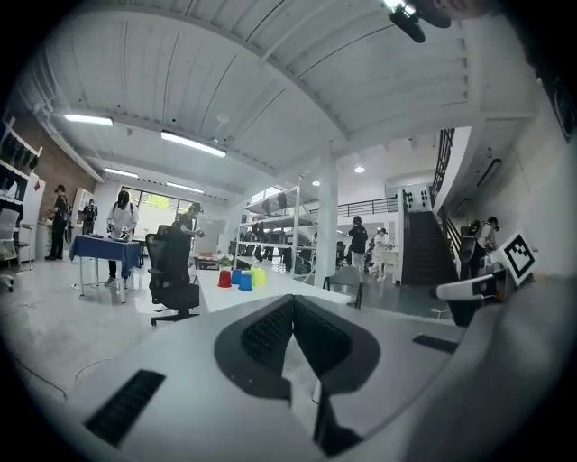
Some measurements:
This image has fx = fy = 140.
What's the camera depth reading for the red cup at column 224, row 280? 2.0 ft
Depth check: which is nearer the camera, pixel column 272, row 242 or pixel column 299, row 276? pixel column 299, row 276
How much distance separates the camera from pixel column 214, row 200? 16.4 ft
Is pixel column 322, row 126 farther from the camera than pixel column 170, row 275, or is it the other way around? pixel column 322, row 126
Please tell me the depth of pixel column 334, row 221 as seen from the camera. 6.8 ft
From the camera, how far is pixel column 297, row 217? 6.0 ft
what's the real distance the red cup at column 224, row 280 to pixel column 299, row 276 4.7 ft
